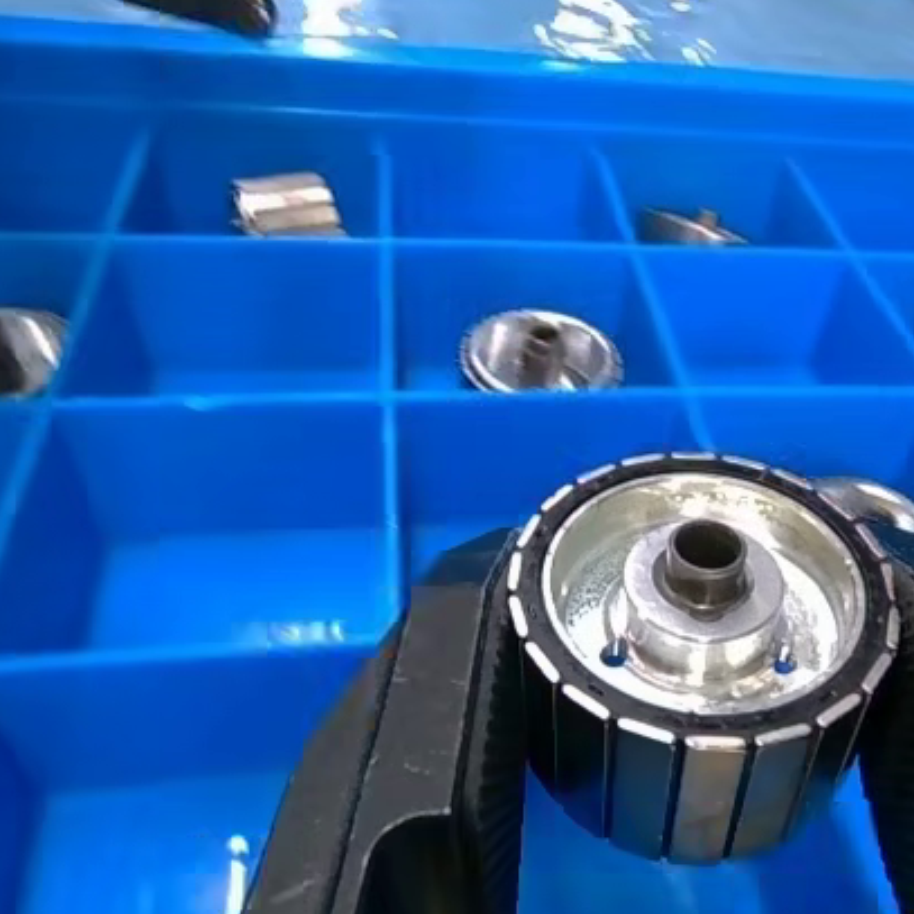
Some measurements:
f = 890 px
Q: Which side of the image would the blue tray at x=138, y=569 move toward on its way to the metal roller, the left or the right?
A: Right
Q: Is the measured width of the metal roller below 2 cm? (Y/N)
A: N
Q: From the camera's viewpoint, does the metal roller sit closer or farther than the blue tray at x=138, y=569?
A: Closer
